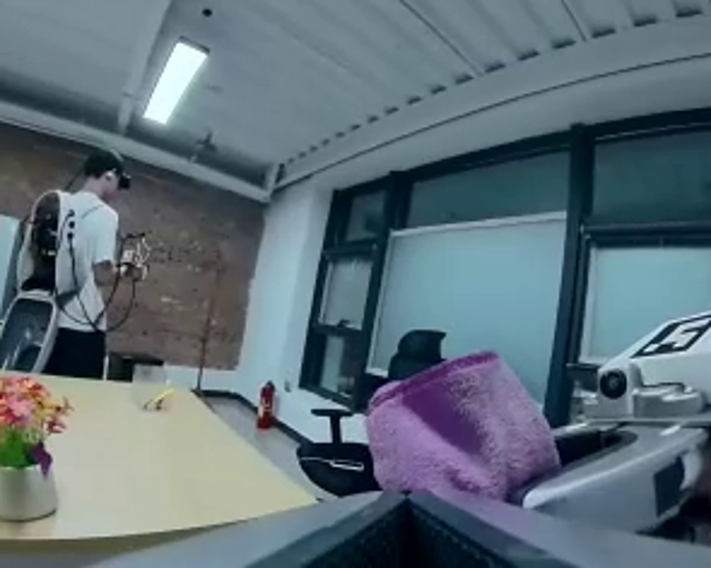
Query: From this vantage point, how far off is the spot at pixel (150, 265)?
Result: Around 412.1 centimetres.
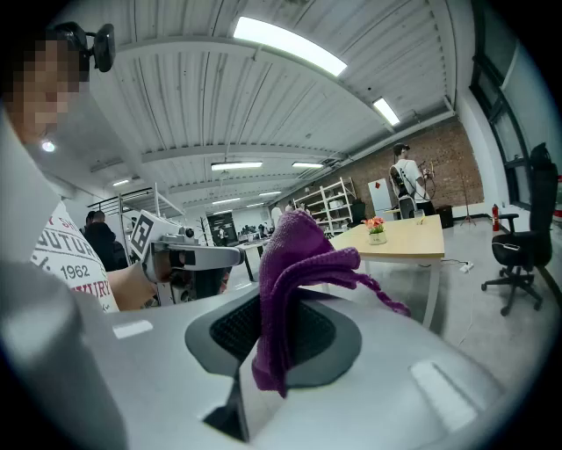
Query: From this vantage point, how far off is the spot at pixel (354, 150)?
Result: Around 439.6 centimetres.
